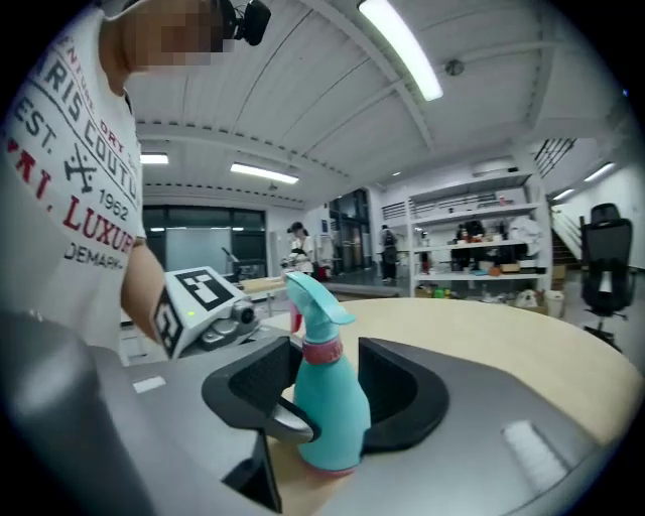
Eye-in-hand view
Could you estimate how far point (x=435, y=140) is from the camera (metres)?
Answer:
around 1.8 m
From the camera, how far is point (x=420, y=330) (metres)?
Answer:
around 0.4 m
what is distance of point (x=293, y=148) to the camera
[metres]
Answer:
around 2.2 m
How far off is point (x=209, y=252) from whoever took this picture (metres)?
Answer:
around 3.3 m
What is the direct line distance between point (x=435, y=140) and point (x=335, y=287) (metres)?
Answer:
around 3.7 m
What is the distance between the camera and point (x=335, y=287) (metres)?
Answer:
around 3.7 m
Please report the distance between the lens and point (x=433, y=171). [metres]
Answer:
around 5.1 m
